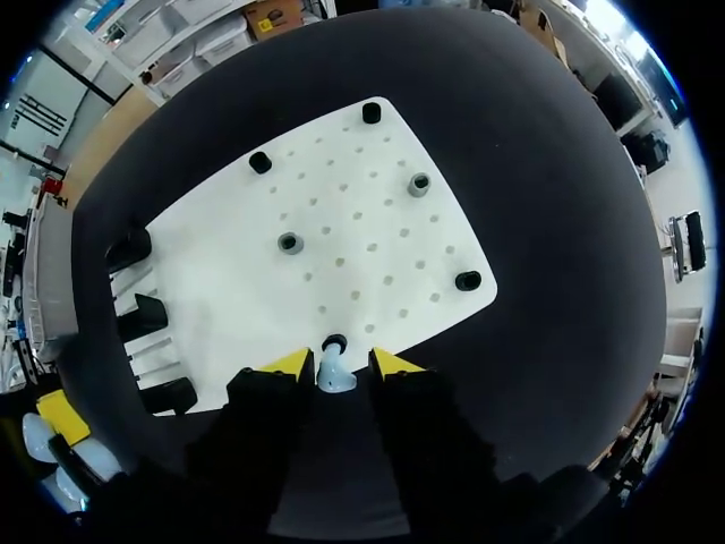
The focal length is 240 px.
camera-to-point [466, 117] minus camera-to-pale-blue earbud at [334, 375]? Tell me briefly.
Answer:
Around 1.8 inches deeper.
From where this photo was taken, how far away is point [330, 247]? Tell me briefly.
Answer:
About 5.3 inches from the camera.
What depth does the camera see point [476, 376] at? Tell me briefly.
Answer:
Looks like 4.8 inches.
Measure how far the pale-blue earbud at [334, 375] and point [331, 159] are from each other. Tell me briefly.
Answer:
Approximately 4.8 inches.
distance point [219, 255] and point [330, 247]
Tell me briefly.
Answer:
2.9 inches or so.
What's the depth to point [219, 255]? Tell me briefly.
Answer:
Maybe 5.5 inches.
